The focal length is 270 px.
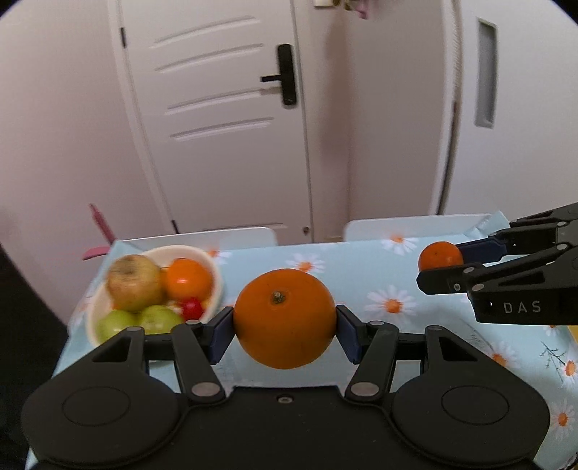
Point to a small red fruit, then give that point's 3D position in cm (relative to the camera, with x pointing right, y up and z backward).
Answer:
(192, 307), at (-10.8, -6.5, -29.1)

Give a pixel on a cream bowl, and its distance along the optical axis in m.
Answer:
(217, 278), 0.324 m

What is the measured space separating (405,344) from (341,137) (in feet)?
3.88

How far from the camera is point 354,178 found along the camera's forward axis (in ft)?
3.70

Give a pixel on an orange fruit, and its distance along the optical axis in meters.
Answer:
(188, 278), 0.308 meters

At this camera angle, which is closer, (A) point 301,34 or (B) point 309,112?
(A) point 301,34

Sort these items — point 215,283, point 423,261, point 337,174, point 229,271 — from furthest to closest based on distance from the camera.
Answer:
point 337,174 → point 229,271 → point 215,283 → point 423,261

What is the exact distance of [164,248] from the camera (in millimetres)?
384

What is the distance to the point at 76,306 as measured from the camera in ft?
2.34

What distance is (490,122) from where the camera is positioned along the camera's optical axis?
330mm

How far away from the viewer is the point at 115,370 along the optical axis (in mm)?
61

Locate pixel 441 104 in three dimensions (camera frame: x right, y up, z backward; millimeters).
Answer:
(248, 234, -332)

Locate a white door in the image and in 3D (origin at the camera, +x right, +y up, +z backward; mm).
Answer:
(224, 119), at (-273, 583, -1072)

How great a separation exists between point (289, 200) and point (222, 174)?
1.164ft

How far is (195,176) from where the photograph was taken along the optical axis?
49.04 inches

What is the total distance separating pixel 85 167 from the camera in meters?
0.77

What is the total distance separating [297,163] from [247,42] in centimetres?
61.0

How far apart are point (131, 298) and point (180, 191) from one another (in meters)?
1.16

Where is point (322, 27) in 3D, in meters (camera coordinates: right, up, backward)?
(0.145, 0.900, -0.801)

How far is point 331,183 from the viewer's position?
127.3cm

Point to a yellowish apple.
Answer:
[134,282]

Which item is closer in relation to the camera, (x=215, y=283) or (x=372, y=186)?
(x=215, y=283)
